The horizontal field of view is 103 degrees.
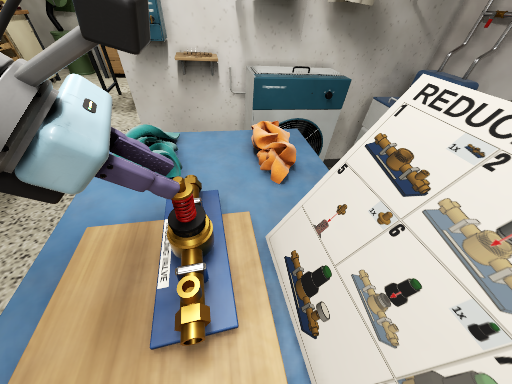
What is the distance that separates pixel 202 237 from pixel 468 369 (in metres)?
0.265

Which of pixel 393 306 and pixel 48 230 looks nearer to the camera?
pixel 393 306

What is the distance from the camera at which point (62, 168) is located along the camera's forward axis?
12.2 cm

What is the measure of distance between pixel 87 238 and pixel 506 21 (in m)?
2.108

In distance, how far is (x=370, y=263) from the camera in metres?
0.209

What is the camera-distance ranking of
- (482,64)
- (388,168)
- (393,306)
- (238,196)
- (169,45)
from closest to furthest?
(393,306) → (388,168) → (238,196) → (169,45) → (482,64)

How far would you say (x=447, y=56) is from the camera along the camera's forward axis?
4.283 ft

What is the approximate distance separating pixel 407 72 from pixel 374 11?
560 mm

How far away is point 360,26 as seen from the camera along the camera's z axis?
4.202ft

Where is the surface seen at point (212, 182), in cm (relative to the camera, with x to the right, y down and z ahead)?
(-10.0, -2.2, 46.9)

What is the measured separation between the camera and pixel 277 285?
306 millimetres

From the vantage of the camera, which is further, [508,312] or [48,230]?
[48,230]

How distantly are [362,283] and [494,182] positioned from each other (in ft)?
0.446

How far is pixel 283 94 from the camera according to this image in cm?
119.6

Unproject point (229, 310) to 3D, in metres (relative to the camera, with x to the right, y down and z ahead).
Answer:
(-0.033, 0.149, 0.257)

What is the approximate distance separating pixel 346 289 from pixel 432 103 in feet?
0.690

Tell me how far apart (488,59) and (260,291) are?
1.906 m

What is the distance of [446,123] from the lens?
0.190 metres

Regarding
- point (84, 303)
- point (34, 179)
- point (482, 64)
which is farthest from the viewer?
point (482, 64)

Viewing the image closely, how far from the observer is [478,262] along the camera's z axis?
0.491ft

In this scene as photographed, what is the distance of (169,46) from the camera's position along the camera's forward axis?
115.6cm

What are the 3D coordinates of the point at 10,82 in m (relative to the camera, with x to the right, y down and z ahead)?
(-0.118, -0.053, 0.098)

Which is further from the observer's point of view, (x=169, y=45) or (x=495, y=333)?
(x=169, y=45)
